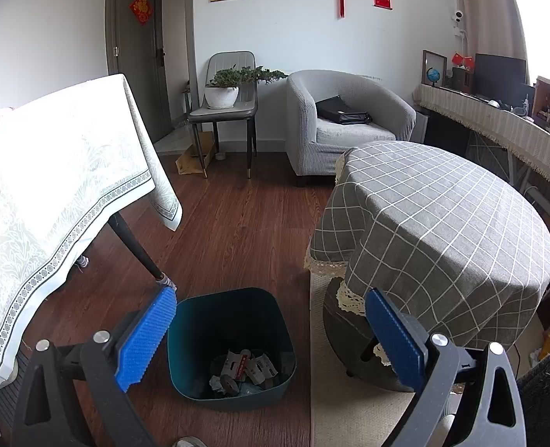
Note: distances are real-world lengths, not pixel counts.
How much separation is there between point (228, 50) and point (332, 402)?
6.624ft

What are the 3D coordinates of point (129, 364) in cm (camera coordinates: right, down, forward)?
(-5.0, 5.0, 6.1)

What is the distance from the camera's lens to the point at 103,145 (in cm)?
35.8

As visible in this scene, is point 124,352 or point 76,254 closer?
point 124,352

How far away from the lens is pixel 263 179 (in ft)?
4.821

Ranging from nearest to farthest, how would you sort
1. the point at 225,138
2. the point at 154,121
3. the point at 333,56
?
1. the point at 333,56
2. the point at 225,138
3. the point at 154,121

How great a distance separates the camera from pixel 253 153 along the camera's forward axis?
1797mm

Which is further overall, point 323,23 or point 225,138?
point 225,138

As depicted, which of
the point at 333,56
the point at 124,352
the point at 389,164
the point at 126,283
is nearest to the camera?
the point at 124,352

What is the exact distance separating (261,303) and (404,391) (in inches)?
16.54

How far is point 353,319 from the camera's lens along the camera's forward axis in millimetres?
569

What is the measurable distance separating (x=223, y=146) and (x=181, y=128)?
1237 mm

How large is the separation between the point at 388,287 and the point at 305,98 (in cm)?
99.0

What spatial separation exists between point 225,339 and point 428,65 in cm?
216.3

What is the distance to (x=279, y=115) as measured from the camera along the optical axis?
5.465 feet

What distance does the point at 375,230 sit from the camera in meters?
0.285

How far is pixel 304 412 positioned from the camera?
47.5 centimetres

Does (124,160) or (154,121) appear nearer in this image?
(124,160)

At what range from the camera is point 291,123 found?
125.1cm

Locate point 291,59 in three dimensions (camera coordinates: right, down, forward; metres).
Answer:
(0.129, -1.172, 1.419)

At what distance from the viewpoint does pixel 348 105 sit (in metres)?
1.445

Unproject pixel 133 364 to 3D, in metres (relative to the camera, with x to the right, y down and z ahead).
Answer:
(-0.051, 0.051, 0.064)

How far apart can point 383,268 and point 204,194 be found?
1219 mm
